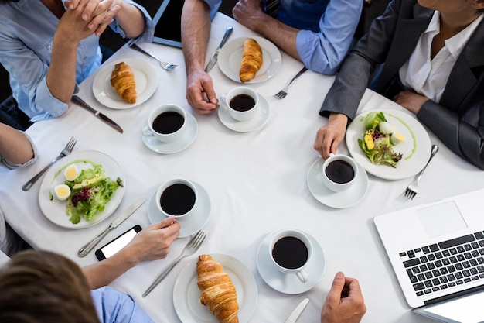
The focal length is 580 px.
Set the gripper width for the salad plate near 406,148: how wide is it? Spell it out. Answer: Twenty centimetres.
Set the gripper width for the white saucer near 288,279: how wide is it? Spell it out. Answer: Fourteen centimetres.
Could you tell me whether the coffee cup near 291,252 would fit into a gap 4.4 centimetres wide? Answer: No.
Please check if the white plate near 59,206's width goes beyond 10 centimetres. Answer: Yes.
Quick question, how long is the silver fork near 184,254? Spell it out. Answer: Twenty centimetres.
